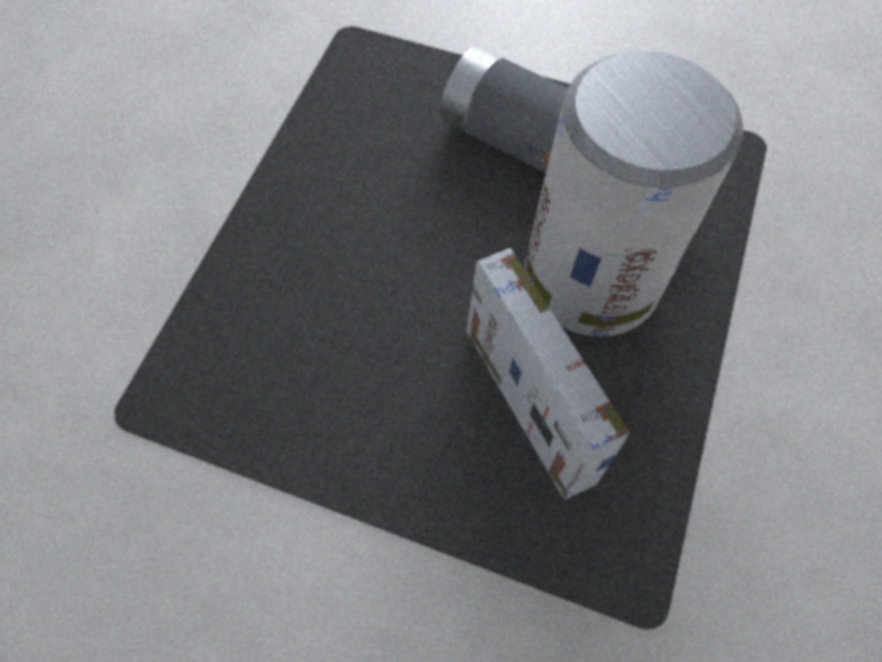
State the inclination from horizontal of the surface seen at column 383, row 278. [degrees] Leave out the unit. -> 0
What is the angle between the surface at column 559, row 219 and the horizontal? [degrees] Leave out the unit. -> 90
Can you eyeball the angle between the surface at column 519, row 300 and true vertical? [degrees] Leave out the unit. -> 90
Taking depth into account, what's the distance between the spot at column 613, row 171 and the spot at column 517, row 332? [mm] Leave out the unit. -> 74
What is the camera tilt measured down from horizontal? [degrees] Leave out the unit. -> 62
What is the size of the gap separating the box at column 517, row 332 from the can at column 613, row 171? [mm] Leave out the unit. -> 19
